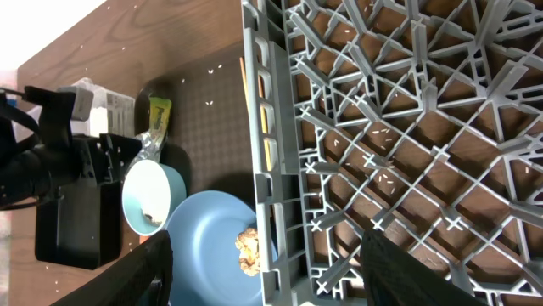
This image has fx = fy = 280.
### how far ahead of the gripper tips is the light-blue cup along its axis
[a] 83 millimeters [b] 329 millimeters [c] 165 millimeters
[b] 329 millimeters

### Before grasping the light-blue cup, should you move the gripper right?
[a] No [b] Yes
[a] No

